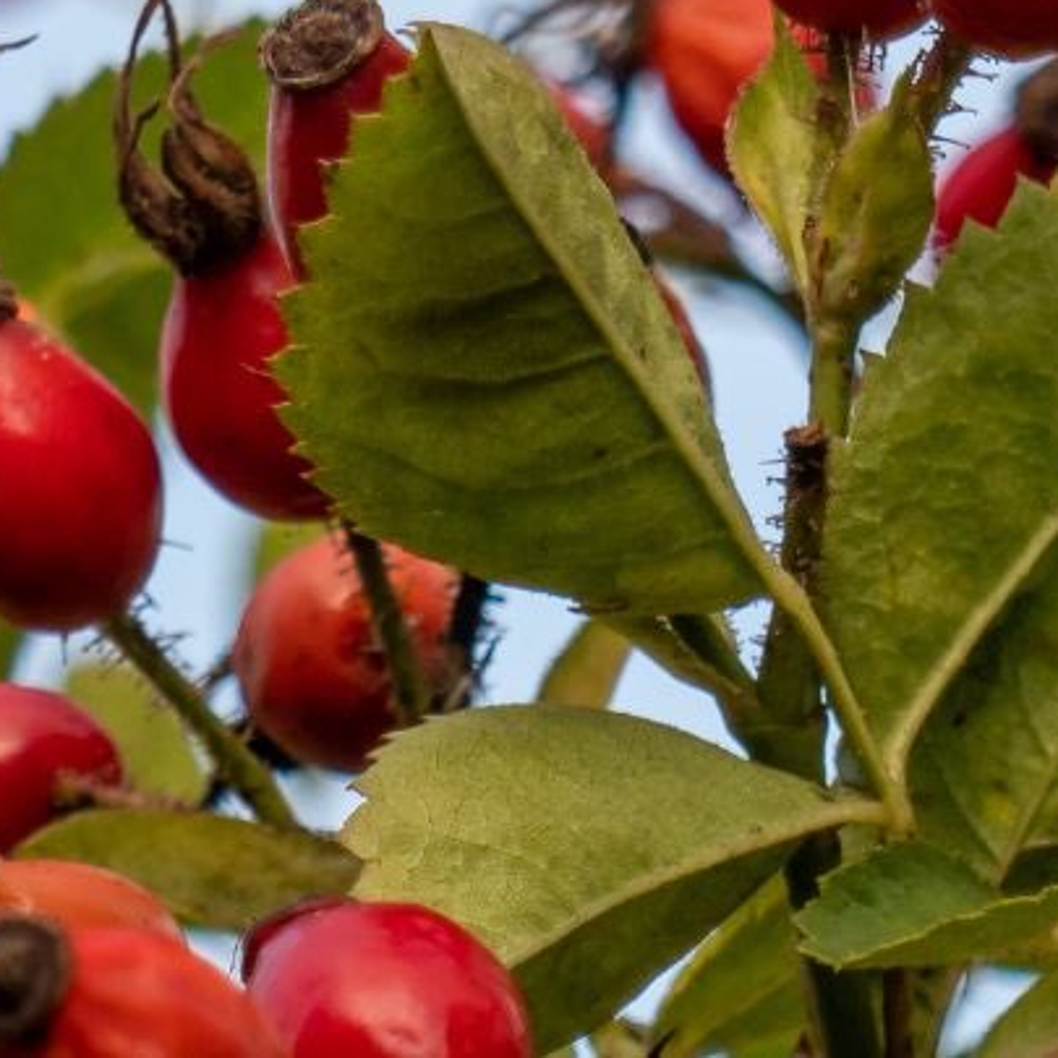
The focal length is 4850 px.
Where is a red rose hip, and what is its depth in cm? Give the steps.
Pixel: (382, 986)
Opposite edges: (244, 957), (529, 1014)
Span in the image = √((529 - 244)² + (1014 - 957)²) = 291 px
Physical span ≈ 1.3 cm
Distance from the camera = focal length · physical span / span in the image = 4850 · 1.3 / 291 = 21.7 cm
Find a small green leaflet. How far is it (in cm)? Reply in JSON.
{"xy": [999, 445], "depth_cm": 25.1}
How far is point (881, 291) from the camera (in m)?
0.260
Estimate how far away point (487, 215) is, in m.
0.234
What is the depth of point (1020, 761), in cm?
25.1
